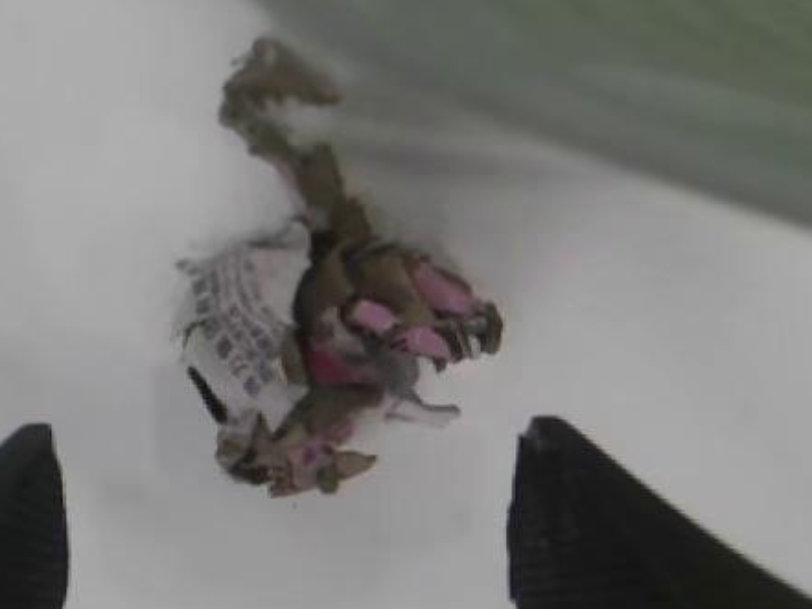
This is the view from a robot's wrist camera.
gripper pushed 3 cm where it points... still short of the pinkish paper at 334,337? No.
